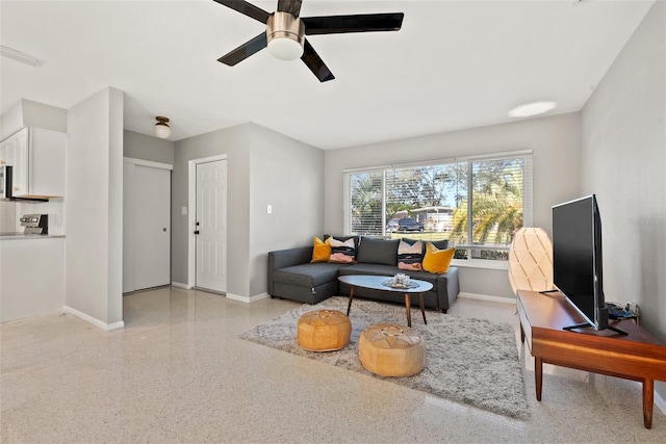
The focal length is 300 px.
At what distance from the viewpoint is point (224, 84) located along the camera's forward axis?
9.96 feet

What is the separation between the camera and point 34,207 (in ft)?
12.8

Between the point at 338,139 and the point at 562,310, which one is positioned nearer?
the point at 562,310

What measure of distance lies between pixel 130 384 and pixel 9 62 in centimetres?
290

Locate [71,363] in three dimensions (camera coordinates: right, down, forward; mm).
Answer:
(-2058, 1113, 2359)

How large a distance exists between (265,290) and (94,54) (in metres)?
3.23

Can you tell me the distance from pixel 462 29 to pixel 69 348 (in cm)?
410

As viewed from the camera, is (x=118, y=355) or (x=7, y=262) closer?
(x=118, y=355)

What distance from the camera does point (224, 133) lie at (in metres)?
4.43

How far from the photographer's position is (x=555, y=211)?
8.49ft

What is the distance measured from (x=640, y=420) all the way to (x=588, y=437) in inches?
17.1

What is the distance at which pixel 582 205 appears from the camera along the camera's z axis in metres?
1.95

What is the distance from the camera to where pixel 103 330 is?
3057mm

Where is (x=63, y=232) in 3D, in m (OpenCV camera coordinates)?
(-3.29, 0.13, 3.67)

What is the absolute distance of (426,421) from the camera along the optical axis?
1.70 m

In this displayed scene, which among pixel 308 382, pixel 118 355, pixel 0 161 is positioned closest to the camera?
pixel 308 382

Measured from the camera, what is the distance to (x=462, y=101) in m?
3.43

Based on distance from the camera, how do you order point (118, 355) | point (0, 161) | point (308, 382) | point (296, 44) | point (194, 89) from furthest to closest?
point (0, 161)
point (194, 89)
point (118, 355)
point (308, 382)
point (296, 44)

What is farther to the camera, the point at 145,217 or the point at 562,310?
the point at 145,217

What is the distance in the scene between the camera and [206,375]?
2.18 m

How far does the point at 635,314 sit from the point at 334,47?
292 cm

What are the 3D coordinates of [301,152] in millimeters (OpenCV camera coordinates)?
(-549, -1206, 5191)

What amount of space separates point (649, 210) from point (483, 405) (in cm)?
172
